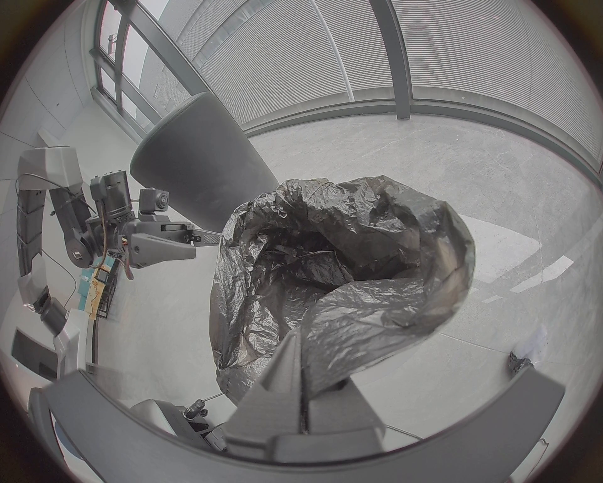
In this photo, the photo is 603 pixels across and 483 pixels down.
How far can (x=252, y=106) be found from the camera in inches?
41.56

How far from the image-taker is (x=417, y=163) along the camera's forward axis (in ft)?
1.449

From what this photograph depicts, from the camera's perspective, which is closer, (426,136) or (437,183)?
(437,183)

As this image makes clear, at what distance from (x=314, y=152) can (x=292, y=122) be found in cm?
52.9

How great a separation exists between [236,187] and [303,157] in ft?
1.511

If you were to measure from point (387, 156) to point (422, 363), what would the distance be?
0.630 meters

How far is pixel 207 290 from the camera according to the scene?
0.567 m

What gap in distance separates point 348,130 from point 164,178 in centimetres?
81.0

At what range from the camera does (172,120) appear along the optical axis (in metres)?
0.224

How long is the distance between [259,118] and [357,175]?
3.892 feet

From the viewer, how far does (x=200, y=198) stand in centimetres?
36.7

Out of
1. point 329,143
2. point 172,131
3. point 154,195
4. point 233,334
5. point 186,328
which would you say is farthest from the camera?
point 329,143

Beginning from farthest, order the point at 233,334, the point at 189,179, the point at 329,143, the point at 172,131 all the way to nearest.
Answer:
the point at 329,143 > the point at 189,179 > the point at 172,131 > the point at 233,334

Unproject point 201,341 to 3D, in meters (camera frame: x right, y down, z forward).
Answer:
(-0.359, 0.356, 0.465)

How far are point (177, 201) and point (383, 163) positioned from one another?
25.92 inches

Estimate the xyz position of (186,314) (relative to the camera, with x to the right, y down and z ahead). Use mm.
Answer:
(-484, 308, 557)

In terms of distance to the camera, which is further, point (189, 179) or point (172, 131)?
point (189, 179)

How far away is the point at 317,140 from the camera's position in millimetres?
774

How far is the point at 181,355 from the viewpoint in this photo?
46.4cm

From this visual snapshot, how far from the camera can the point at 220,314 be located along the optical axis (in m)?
0.123

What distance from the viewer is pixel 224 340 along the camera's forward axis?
0.385 feet

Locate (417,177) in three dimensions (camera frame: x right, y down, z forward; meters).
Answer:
(0.364, -0.198, 0.417)

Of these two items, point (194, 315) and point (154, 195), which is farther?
point (194, 315)
